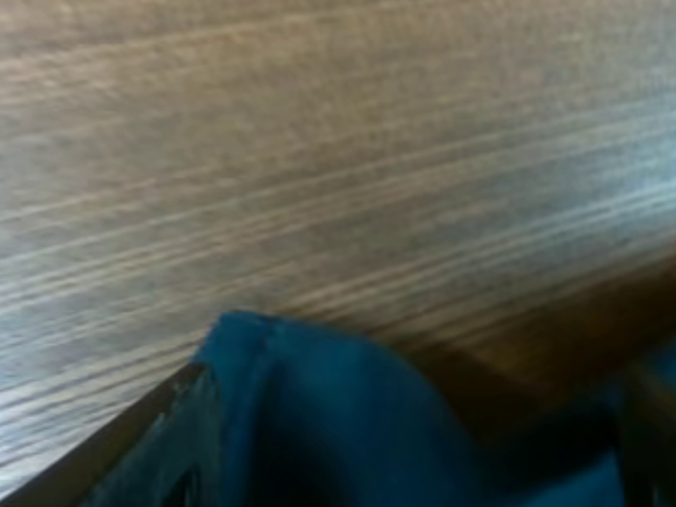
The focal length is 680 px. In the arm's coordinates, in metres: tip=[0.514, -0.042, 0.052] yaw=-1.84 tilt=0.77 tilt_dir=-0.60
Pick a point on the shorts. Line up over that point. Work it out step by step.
Shorts: pixel (319, 426)
Where the gripper would land: (350, 376)
Gap right in the picture ≈ -0.006 m
Gap up in the picture ≈ -0.009 m
Picture right, in the arm's axes = (cos(yaw), sin(yaw)) = (cos(-1.84), sin(-1.84)) = (-0.266, -0.964)
Picture up, in the arm's axes = (-sin(yaw), cos(yaw)) = (0.964, -0.266)
Move = gap right × picture right + gap up × picture up = -0.006 × (-0.266, -0.964) + (-0.009) × (0.964, -0.266) = (-0.007, 0.008) m
Goal = tip + move = (0.514, -0.042) + (-0.007, 0.008) = (0.507, -0.034) m
Distance to move = √((-0.007)² + 0.008²) = 0.011 m
Lined up to begin with (within 0.02 m)? 0.011 < 0.02, so yes
